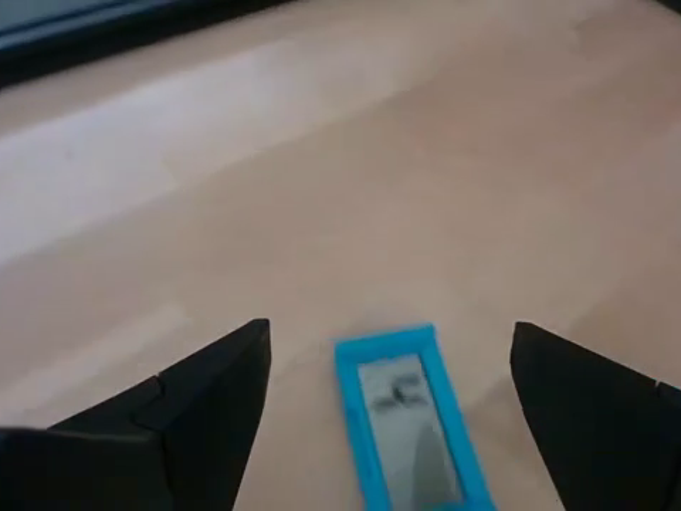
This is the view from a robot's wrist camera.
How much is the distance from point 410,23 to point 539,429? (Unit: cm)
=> 26 cm
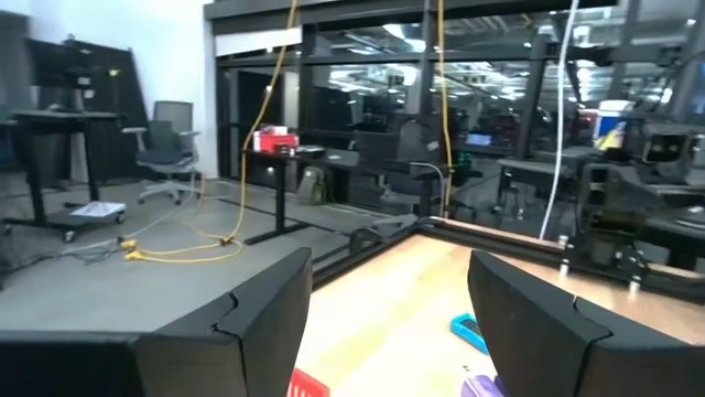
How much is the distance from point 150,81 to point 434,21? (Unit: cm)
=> 327 cm
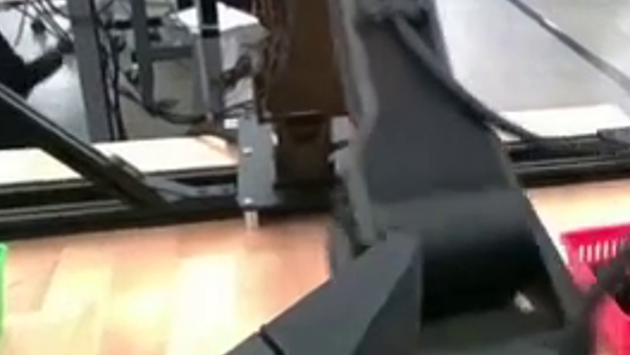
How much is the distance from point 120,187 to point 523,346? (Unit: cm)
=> 54 cm
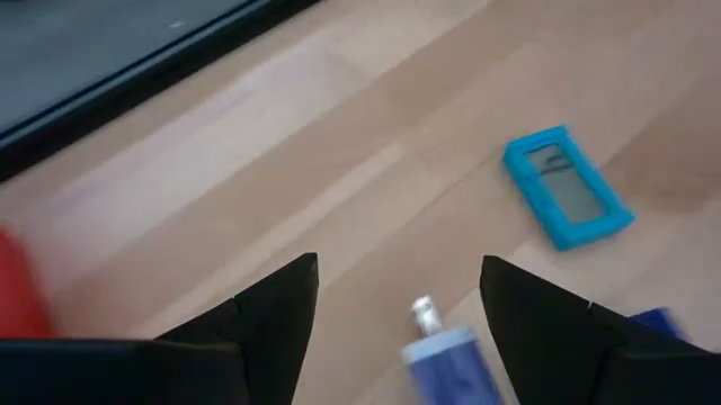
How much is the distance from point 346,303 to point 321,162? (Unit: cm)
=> 8 cm
